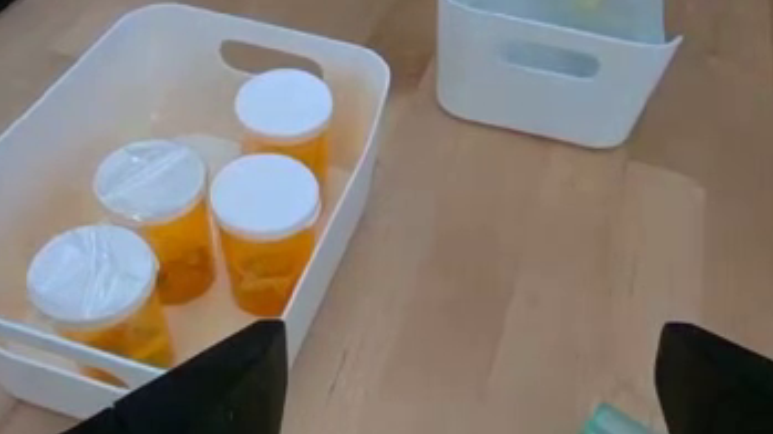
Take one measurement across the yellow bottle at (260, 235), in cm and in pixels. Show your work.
Real span ≈ 4.0 cm
Edges: (220, 235), (315, 235)
Span in the image = 315 - 220 = 95 px
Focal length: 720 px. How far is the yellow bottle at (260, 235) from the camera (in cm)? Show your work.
Depth = focal length · real span / span in the image = 720 · 4.0 / 95 = 30.3 cm
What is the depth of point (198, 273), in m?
0.33
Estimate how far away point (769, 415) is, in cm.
7.8
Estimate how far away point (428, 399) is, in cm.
32.8
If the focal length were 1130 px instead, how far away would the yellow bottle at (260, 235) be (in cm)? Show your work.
Depth = focal length · real span / span in the image = 1130 · 4.0 / 95 = 47.6 cm
